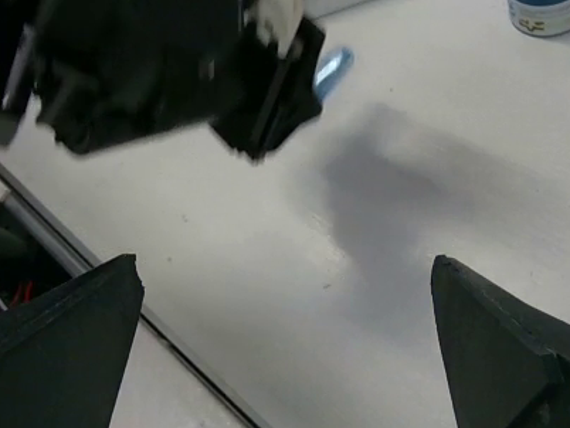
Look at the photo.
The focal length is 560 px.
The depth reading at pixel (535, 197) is 39 cm.
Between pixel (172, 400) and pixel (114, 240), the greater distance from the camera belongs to pixel (114, 240).
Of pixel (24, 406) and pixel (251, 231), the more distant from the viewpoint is pixel (251, 231).
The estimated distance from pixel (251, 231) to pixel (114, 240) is 16 cm.
